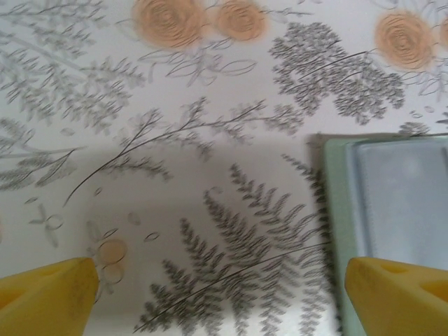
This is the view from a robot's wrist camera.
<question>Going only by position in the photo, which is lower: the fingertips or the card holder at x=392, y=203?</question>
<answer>the fingertips</answer>
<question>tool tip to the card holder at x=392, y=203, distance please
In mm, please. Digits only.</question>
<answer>97</answer>
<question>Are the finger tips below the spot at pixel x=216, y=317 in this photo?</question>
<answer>no</answer>
